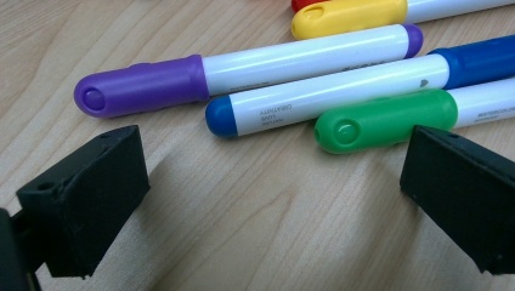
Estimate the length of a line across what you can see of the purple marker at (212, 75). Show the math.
Real size ~ 13.2 cm
Edge pixels: (74, 99), (418, 41)
Apparent size = sqrt((418 - 74)**2 + (99 - 41)**2) = 349 px
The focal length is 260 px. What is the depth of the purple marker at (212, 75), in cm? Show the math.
Depth = focal length * real size / apparent size = 260 * 13.2 / 349 = 9.8 cm
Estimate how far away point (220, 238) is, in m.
0.09
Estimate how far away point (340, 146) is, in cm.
8.8
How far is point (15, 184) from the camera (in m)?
0.09
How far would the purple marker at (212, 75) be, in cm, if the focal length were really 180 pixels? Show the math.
Depth = focal length * real size / apparent size = 180 * 13.2 / 349 = 6.8 cm
